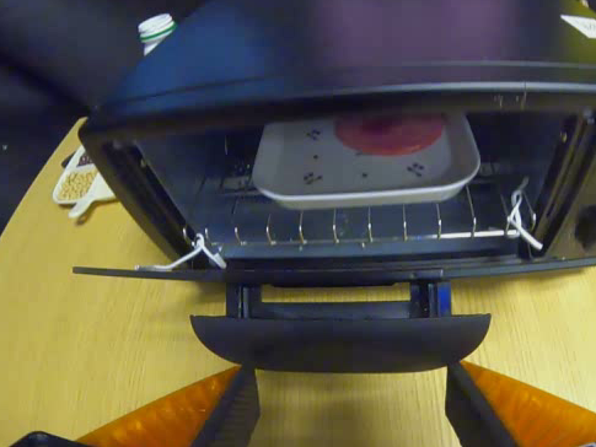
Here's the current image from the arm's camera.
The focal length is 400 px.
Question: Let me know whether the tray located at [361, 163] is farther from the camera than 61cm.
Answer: No

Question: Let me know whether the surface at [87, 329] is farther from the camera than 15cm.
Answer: Yes

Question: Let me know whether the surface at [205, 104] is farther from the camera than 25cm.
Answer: No

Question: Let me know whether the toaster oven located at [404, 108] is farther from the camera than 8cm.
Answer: Yes

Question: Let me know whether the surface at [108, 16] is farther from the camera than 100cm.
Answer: No

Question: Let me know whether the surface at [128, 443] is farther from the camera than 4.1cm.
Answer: Yes

